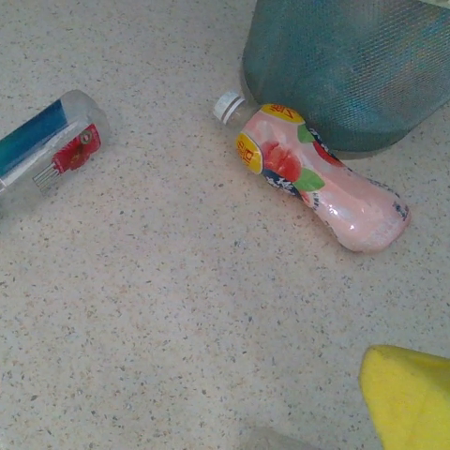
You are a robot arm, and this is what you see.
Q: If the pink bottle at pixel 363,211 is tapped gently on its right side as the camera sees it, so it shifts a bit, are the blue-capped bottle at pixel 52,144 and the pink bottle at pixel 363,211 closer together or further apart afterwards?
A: closer together
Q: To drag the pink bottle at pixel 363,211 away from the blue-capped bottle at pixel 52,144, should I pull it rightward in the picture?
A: yes
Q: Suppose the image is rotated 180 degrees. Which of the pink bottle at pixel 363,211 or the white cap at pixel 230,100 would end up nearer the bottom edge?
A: the white cap
